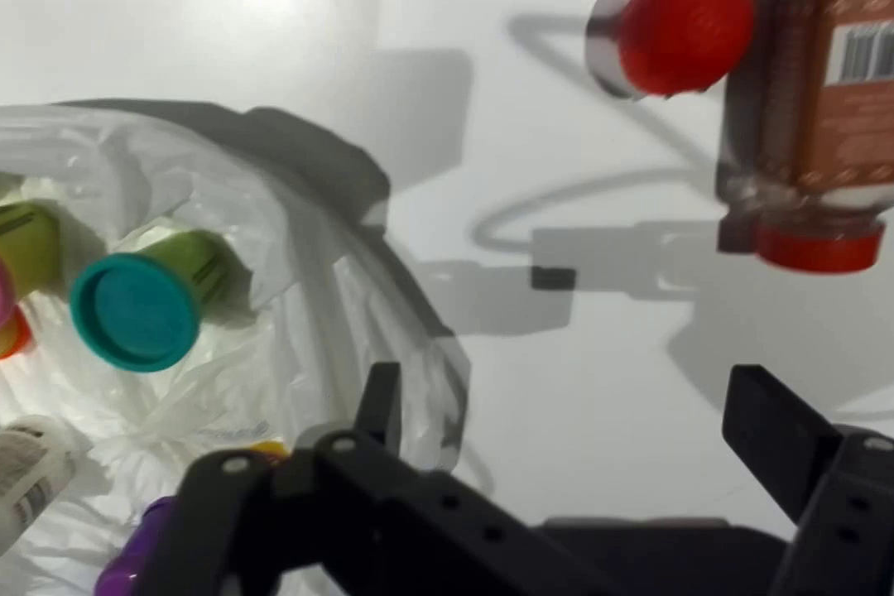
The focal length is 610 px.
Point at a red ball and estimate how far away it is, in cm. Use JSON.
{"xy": [682, 36], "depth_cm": 19.8}
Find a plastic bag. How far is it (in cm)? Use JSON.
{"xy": [134, 179], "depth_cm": 22.7}
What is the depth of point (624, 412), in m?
0.315
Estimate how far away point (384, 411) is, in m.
0.128
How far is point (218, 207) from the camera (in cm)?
24.6
